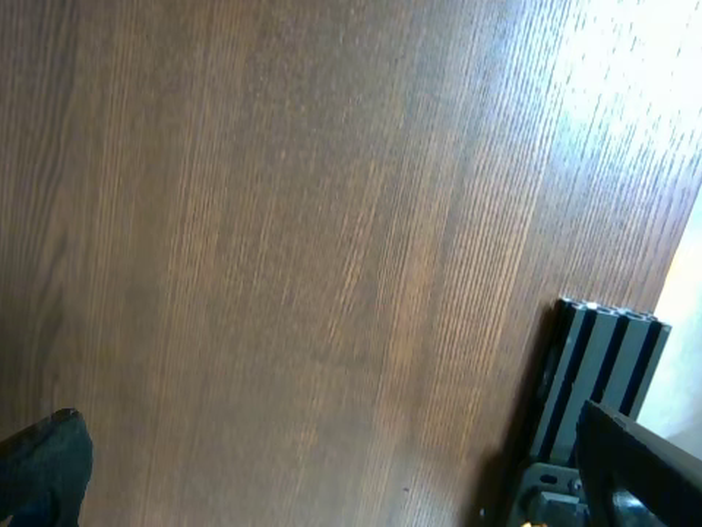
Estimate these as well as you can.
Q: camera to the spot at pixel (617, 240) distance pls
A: about 0.307 metres
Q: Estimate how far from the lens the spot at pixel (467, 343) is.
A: about 0.319 metres
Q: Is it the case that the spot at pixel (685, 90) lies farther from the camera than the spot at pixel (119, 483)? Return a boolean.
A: false
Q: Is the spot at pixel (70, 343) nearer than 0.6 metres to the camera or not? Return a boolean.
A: true
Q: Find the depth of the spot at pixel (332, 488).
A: about 0.341 metres
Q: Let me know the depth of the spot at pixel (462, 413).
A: about 0.330 metres
